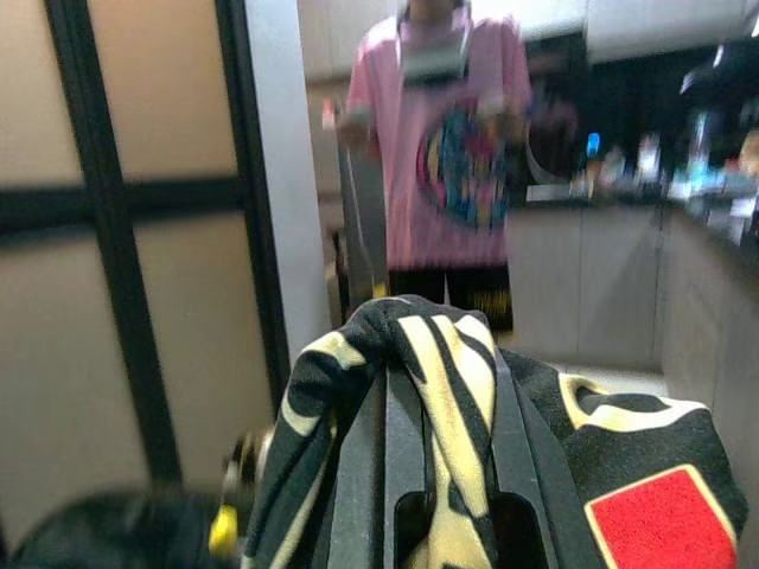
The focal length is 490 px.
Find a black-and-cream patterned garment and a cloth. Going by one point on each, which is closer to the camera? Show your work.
Black-and-cream patterned garment: pixel (444, 346), depth ≈ 9.0 cm
Cloth: pixel (446, 171), depth ≈ 124.1 cm
Depths: 9.0 < 124.1
Closer to the camera: black-and-cream patterned garment
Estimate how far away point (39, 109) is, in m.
0.793
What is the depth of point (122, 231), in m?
0.910
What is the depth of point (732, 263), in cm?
99.8
